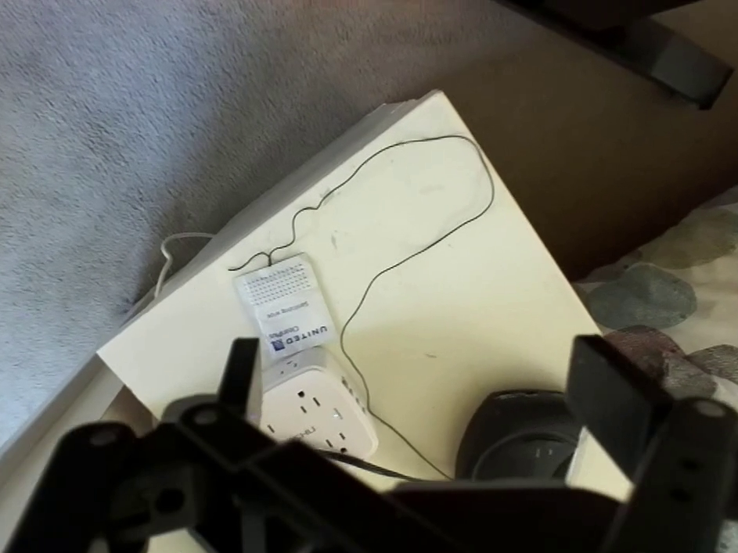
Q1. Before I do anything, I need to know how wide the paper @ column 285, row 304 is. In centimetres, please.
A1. 6.2 cm

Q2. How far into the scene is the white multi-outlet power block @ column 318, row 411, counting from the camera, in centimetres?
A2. 46.5 cm

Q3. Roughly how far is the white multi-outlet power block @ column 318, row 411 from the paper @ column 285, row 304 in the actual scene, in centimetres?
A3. 9.1 cm

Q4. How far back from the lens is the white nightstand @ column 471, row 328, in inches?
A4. 19.0 in

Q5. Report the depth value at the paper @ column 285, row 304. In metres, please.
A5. 0.476 m

